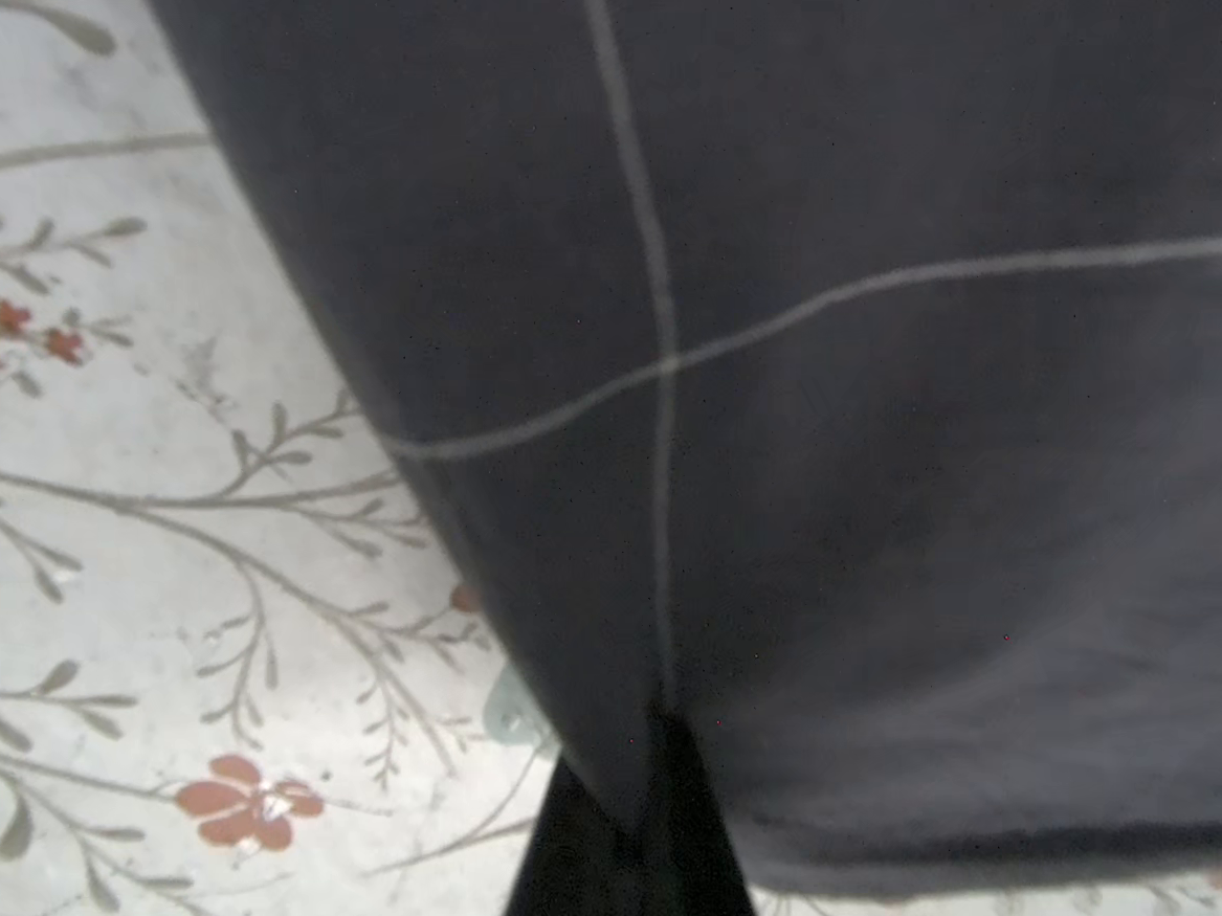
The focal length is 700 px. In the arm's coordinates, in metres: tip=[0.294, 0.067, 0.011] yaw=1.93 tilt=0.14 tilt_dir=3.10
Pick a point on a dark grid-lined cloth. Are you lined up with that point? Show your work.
Dark grid-lined cloth: pixel (963, 191)
Going straight down, the gripper lands at: (641, 719)
Offset right in the image ~ 0.033 m
Offset up in the image ~ 0.071 m
Image right, in the arm's axes = (cos(yaw), sin(yaw)) = (cos(1.93), sin(1.93)) = (-0.352, 0.936)
Image up, in the arm's axes = (-sin(yaw), cos(yaw)) = (-0.936, -0.352)
Move = offset right * image right + offset up * image up = 0.033 * (-0.352, 0.936) + 0.071 * (-0.936, -0.352) = (-0.078, 0.006) m
Goal = tip + move = (0.294, 0.067) + (-0.078, 0.006) = (0.216, 0.073) m
Distance to move = sqrt((-0.078)**2 + 0.006**2) = 0.078 m
Lined up (within 0.02 m)? 0.078 >= 0.02, so no
